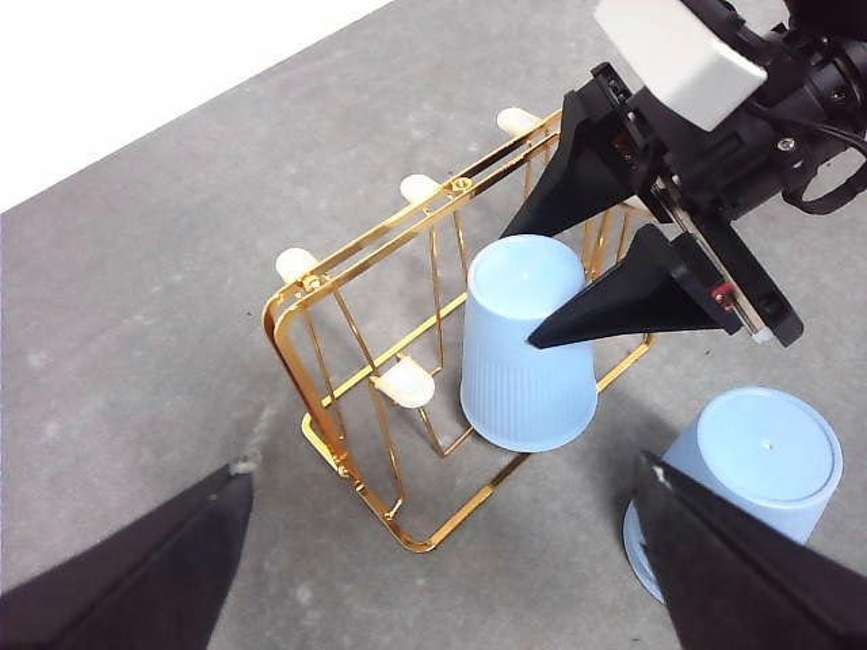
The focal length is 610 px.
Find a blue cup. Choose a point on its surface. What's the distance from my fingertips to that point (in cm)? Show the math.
Where the fingertips would meet: at (449, 473), depth ≈ 12.3 cm
Blue cup: at (524, 364), depth ≈ 29.8 cm
Forward = object depth - fingertip depth = 29.8 - 12.3 = 17.5 cm
Right of the fingertips ≈ 3.8 cm
Down from the fingertips ≈ -1.1 cm
Straight-line distance = √(forward² + right² + down²) = √(17.5² + 3.8² + (-1.1)²) = 17.9 cm
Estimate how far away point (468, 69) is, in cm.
66.6
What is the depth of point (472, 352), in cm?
32.3
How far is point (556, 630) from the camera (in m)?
0.339
